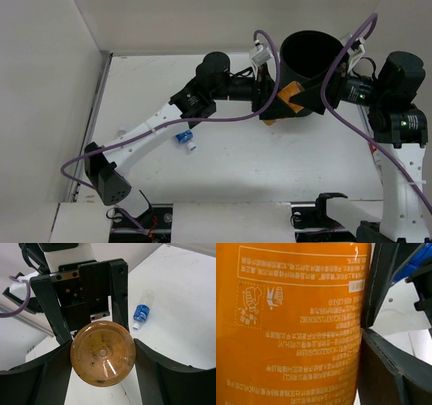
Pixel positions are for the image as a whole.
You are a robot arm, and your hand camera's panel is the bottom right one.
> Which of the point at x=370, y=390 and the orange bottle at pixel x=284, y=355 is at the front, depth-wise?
the orange bottle at pixel x=284, y=355
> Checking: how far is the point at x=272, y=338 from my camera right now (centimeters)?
~9.5cm
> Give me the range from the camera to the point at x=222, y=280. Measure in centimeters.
~9.5cm
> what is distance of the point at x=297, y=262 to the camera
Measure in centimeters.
~8.8cm
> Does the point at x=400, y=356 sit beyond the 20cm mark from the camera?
no
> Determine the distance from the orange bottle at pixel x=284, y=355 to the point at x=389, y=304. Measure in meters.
~0.354m
